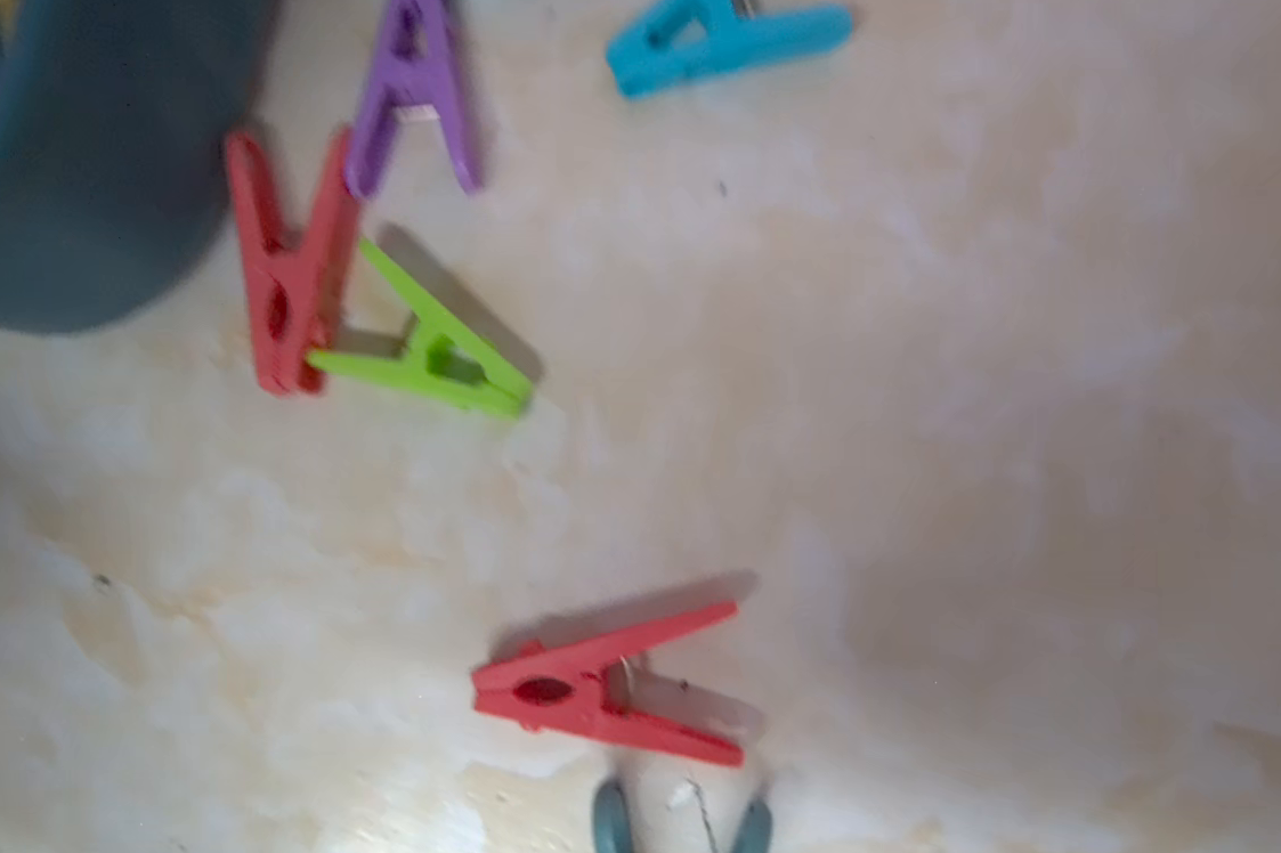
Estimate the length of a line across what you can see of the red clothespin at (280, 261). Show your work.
True size ≈ 2.2 cm
Opposite edges: (242, 266), (347, 254)
Apparent size = √((347 − 242)² + (266 − 254)²) = 106 px
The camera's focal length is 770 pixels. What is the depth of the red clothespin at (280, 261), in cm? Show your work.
Depth = focal length × true size / apparent size = 770 × 2.2 / 106 = 16.0 cm
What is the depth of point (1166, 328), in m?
0.155
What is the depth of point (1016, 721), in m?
0.156
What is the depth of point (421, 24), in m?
0.173
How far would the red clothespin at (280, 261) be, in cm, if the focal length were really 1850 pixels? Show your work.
Depth = focal length × true size / apparent size = 1850 × 2.2 / 106 = 38.4 cm
